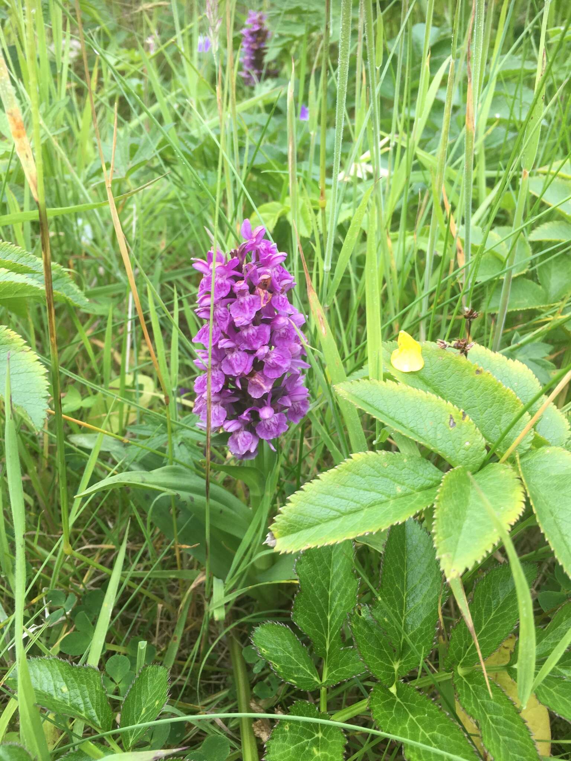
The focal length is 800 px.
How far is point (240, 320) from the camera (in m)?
0.311
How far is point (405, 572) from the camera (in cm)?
27.9
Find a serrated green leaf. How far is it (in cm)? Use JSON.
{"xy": [356, 499], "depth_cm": 24.9}
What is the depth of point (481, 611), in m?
0.276
